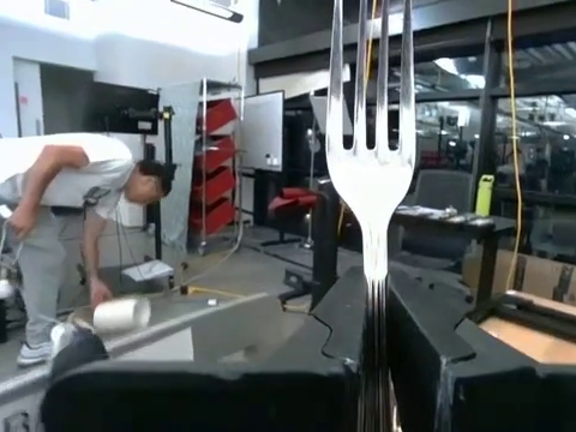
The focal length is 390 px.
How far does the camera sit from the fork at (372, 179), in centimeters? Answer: 10.5 centimeters
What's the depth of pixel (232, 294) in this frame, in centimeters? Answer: 303.2 centimeters
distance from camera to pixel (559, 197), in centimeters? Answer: 300.9 centimeters
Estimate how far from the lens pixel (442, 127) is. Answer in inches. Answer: 139.5 inches
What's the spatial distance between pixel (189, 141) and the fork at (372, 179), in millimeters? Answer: 3795 millimeters
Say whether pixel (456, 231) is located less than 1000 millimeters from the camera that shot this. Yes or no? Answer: no
